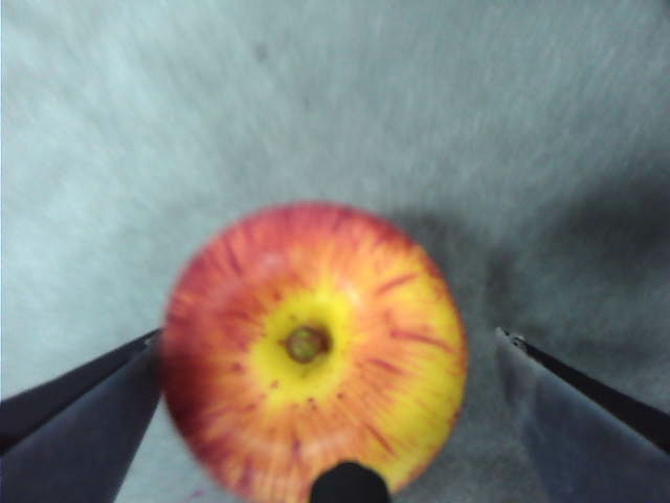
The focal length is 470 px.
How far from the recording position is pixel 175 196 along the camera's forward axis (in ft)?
0.57

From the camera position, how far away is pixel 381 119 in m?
0.16

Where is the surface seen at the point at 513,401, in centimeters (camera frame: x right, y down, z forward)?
(4.4, 4.0, 12.4)

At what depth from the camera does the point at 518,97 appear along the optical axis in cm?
15.1

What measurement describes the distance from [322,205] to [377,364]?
0.04m

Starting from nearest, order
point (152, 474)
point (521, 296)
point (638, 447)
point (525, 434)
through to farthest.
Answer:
point (638, 447) < point (525, 434) < point (521, 296) < point (152, 474)

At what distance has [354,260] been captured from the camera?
9.4cm

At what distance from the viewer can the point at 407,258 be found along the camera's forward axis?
9.6 centimetres

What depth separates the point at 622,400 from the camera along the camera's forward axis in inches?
3.78

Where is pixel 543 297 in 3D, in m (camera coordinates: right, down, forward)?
(0.060, 0.014, 0.142)

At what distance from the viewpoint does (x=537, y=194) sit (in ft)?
0.48

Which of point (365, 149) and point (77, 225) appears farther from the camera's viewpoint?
point (77, 225)

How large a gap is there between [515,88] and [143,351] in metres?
0.13

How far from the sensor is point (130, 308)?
6.80 inches

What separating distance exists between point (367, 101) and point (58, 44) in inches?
5.26

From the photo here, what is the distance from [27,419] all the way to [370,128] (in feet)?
0.40

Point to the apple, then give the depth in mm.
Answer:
[313, 352], 94 mm

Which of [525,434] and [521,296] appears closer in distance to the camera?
[525,434]
